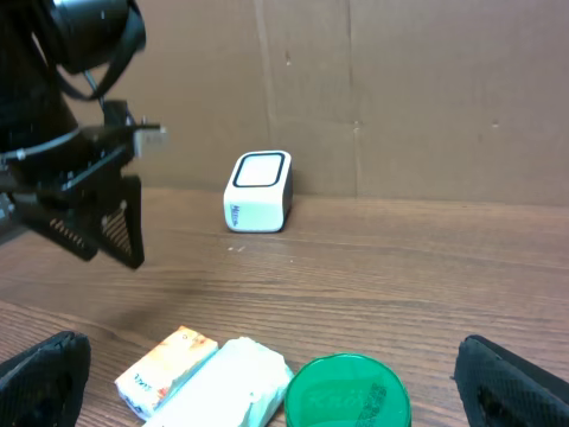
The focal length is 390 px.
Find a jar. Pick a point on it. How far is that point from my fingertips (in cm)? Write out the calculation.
Where the fingertips would meet: at (272, 353), depth ≈ 9.5 cm
Jar: at (349, 392), depth ≈ 20.5 cm
Ahead = object depth - fingertip depth = 20.5 - 9.5 = 11.0 cm
Right of the fingertips ≈ 4.1 cm
Down from the fingertips ≈ 6.1 cm
Distance = √(ahead² + right² + down²) = √(11.0² + 4.1² + 6.1²) = 13.2 cm
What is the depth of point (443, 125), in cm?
54.4
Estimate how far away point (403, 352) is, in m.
0.33
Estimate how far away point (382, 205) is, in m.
0.60
